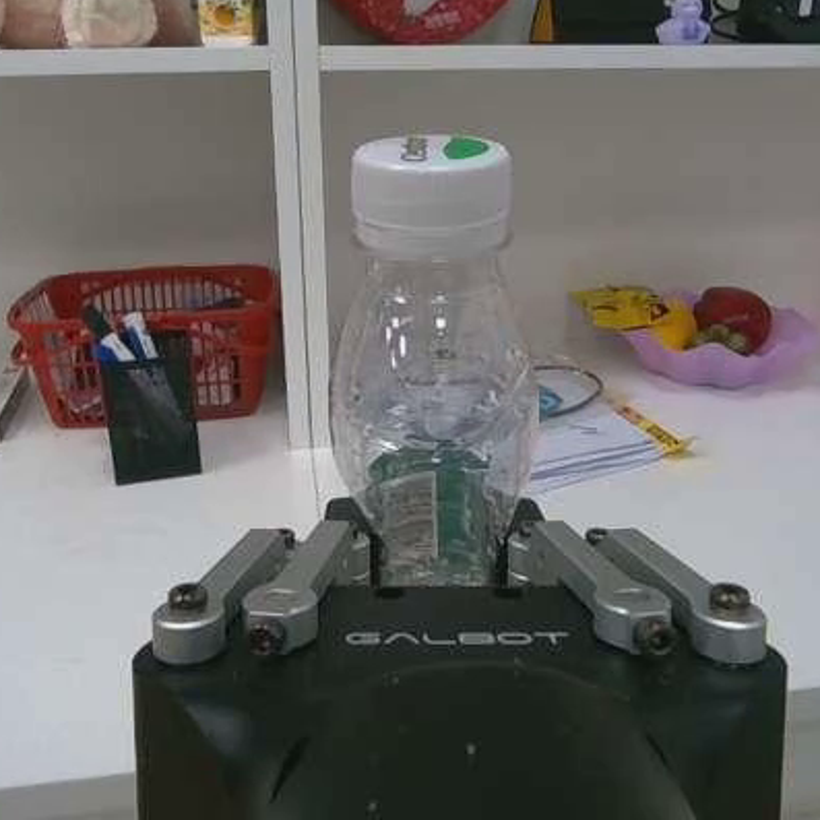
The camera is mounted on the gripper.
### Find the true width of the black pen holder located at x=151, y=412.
7.0cm.

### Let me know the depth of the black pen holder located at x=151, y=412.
66.3cm.

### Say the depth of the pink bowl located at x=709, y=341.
84.3cm.

